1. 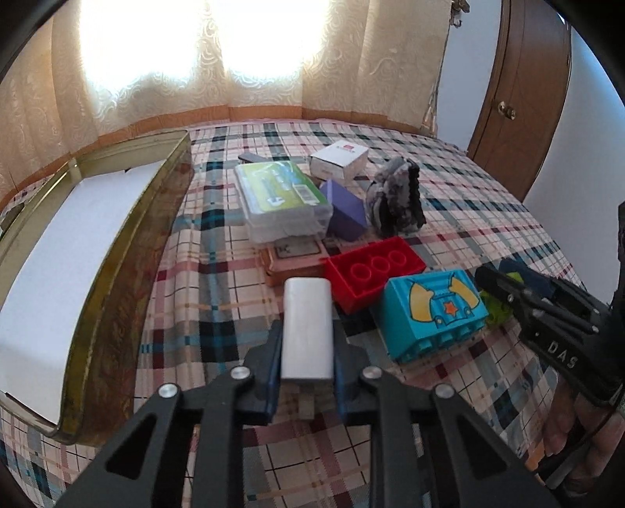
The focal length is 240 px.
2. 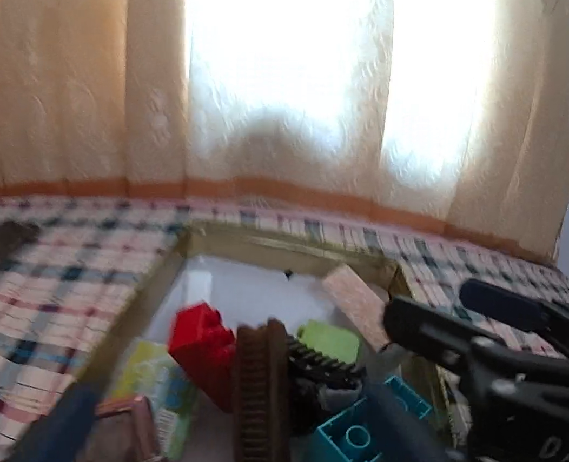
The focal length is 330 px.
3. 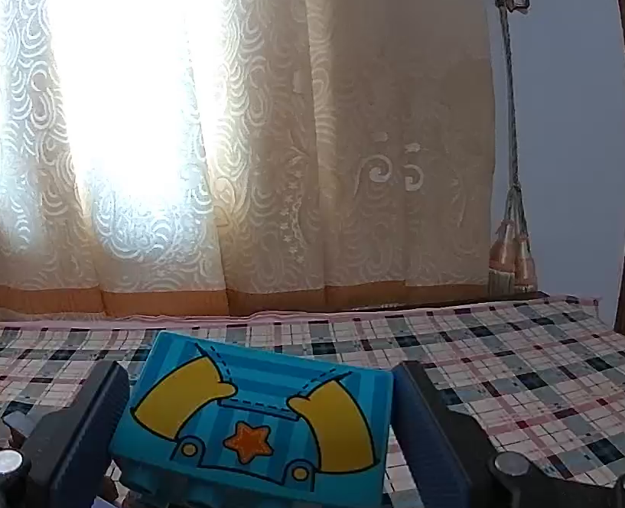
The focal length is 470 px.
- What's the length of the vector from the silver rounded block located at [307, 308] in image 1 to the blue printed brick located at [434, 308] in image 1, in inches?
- 2.7 inches
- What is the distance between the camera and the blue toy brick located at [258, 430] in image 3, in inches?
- 4.0 inches
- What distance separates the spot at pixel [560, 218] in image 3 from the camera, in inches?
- 24.3 inches
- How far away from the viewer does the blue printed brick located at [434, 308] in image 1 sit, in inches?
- 4.5 inches
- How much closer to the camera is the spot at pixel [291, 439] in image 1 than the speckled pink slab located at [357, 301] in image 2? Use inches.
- 5.1 inches
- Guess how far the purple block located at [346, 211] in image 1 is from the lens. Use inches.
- 6.6 inches
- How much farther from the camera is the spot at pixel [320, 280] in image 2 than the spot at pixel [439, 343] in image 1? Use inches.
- 7.8 inches
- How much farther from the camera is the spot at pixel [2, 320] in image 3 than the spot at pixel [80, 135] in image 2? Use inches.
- 2.9 inches
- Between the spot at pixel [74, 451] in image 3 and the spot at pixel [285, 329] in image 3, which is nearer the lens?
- The spot at pixel [74, 451] in image 3
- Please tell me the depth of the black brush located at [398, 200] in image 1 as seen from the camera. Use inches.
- 6.6 inches
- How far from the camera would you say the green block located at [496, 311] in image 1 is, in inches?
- 5.2 inches
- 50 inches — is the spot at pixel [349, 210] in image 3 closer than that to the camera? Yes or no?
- Yes
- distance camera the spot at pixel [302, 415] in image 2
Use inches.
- 5.9 inches
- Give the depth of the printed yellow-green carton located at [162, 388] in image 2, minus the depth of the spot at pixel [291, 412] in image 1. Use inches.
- 1.9 inches
